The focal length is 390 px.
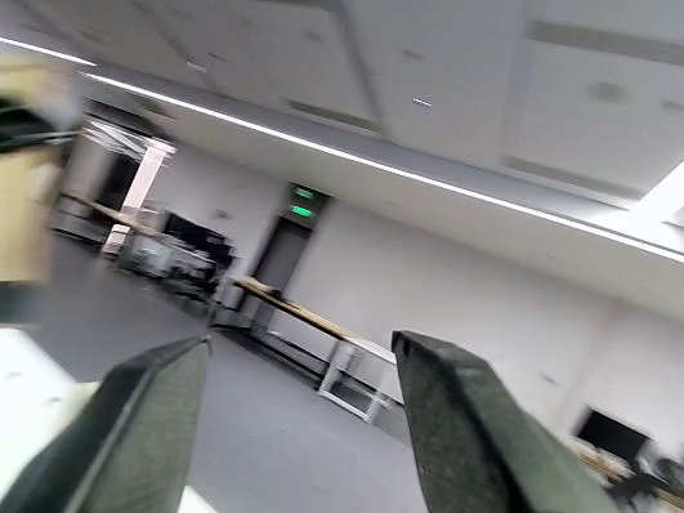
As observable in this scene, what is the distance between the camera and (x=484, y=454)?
0.06m

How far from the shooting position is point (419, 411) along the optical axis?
81 millimetres

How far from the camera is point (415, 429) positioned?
0.09m

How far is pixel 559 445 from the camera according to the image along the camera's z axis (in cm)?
6.5

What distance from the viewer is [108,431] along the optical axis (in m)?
0.06

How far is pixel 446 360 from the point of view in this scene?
0.247 ft

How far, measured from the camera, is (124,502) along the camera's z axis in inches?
2.09

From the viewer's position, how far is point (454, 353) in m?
0.08

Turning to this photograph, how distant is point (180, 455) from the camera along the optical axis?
0.247 ft
